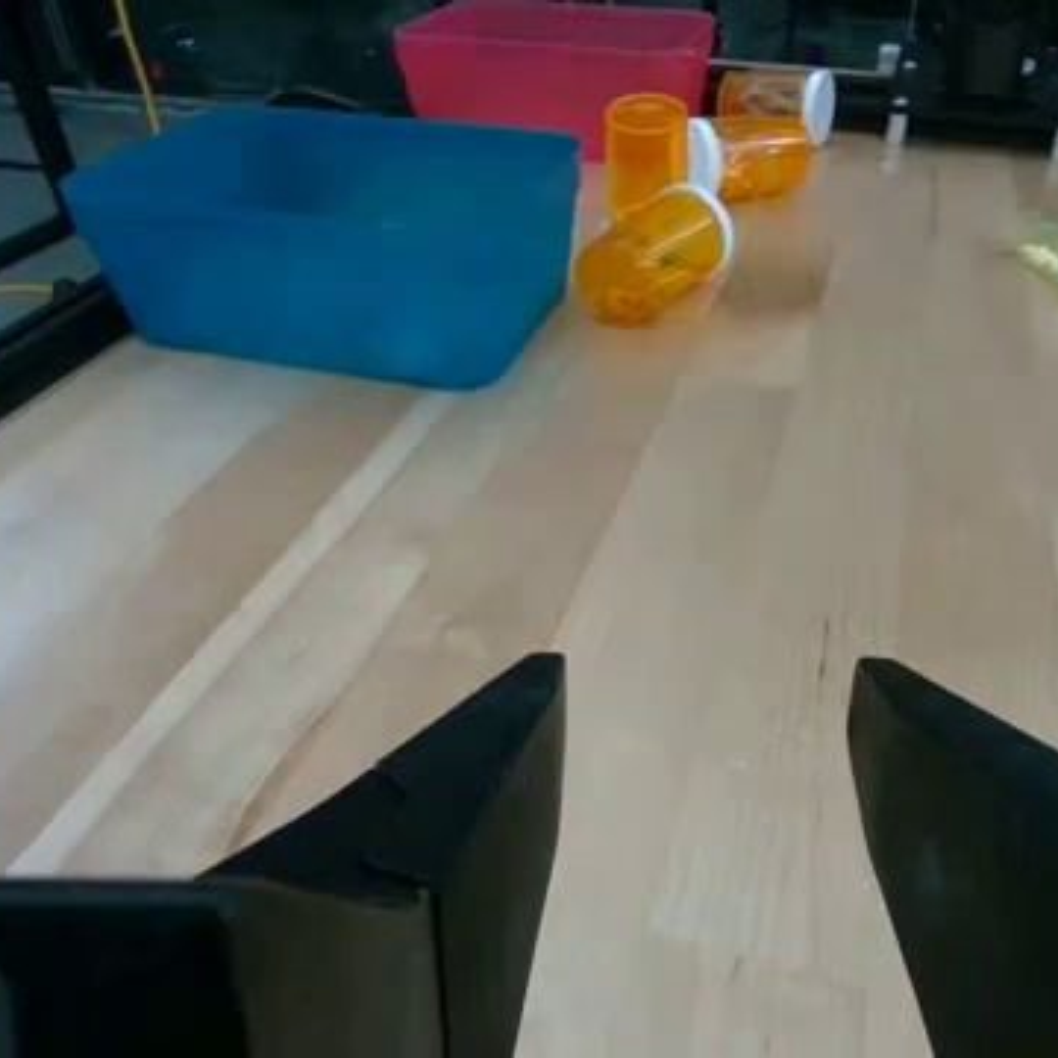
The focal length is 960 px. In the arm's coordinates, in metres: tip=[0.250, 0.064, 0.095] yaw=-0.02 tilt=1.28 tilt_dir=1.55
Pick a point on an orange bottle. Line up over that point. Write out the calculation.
Orange bottle: pixel (653, 260)
Where the gripper would land: below the picture
Gap right in the picture: about 0.001 m
Gap up in the picture: about 0.331 m
Picture right, in the arm's axes = (cos(yaw), sin(yaw)) = (cos(-0.02), sin(-0.02)) = (1.000, -0.020)
Picture up, in the arm's axes = (-sin(yaw), cos(yaw)) = (0.020, 1.000)
Move = gap right * picture right + gap up * picture up = 0.001 * (1.000, -0.020) + 0.331 * (0.020, 1.000) = (0.008, 0.331) m
New position = tip + move = (0.250, 0.064) + (0.008, 0.331) = (0.258, 0.395) m
Length of the move = sqrt(0.008^2 + 0.331^2) = 0.331 m
Lined up to begin with (within 0.02 m)? 0.331 >= 0.02, so no
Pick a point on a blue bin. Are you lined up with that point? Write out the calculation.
Blue bin: pixel (318, 239)
Where the gripper would land: below the picture
Gap right in the picture: about -0.123 m
Gap up in the picture: about 0.266 m
Picture right, in the arm's axes = (cos(yaw), sin(yaw)) = (cos(-0.02), sin(-0.02)) = (1.000, -0.020)
Picture up, in the arm's axes = (-sin(yaw), cos(yaw)) = (0.020, 1.000)
Move = gap right * picture right + gap up * picture up = -0.123 * (1.000, -0.020) + 0.266 * (0.020, 1.000) = (-0.118, 0.268) m
New position = tip + move = (0.250, 0.064) + (-0.118, 0.268) = (0.132, 0.332) m
Length of the move = sqrt((-0.118)^2 + 0.268^2) = 0.293 m
Lined up (within 0.02 m)? 0.293 >= 0.02, so no
